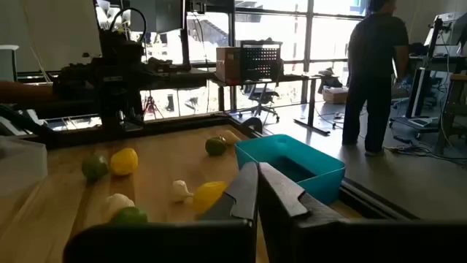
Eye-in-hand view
Say left or right: where is the gripper relative to the lemon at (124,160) in the picture? right
What lateral direction in this image must the blue bin at (282,149) travel to become aligned with the gripper? left
